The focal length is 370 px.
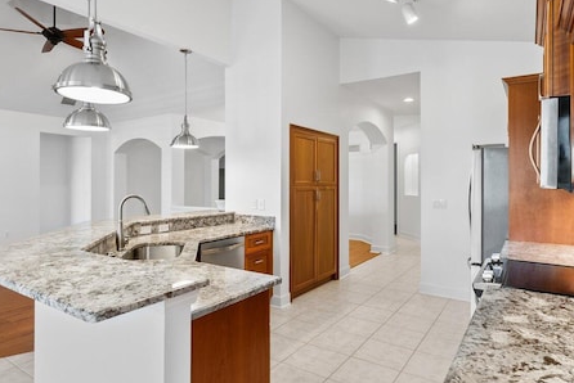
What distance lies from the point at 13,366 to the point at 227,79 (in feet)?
10.9

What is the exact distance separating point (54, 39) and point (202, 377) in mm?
4534

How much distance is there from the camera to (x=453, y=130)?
4.38 meters

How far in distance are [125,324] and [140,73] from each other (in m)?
6.00

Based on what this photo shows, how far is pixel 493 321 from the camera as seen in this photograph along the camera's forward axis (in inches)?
47.6

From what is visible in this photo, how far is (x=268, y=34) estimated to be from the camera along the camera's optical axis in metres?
3.99

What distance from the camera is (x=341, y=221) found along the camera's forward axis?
5349 millimetres

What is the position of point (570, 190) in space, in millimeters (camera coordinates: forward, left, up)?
(1587, -1187, 6)

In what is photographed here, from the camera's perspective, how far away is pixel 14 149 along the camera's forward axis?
7.02m

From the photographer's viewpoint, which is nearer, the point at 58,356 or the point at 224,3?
the point at 58,356

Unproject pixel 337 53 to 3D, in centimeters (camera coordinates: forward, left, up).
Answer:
(506, -70, 192)

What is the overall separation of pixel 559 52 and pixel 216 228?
315 centimetres

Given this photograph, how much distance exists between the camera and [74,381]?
158 centimetres

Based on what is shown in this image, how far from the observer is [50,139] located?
8.49 m

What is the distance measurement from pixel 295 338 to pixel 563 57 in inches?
108

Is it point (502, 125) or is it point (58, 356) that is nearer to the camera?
point (58, 356)

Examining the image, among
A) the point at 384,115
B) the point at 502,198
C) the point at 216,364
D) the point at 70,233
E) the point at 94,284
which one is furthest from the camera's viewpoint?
the point at 384,115

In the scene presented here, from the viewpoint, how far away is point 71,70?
1.79m

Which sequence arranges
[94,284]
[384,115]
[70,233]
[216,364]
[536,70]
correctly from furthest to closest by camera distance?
[384,115] > [536,70] > [70,233] > [216,364] > [94,284]

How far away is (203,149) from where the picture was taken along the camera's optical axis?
33.2 feet

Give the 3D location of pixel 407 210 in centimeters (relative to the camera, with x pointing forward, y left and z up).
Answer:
(877, -281, -42)

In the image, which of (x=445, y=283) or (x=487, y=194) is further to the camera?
(x=445, y=283)

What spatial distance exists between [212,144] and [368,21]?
6.47 m
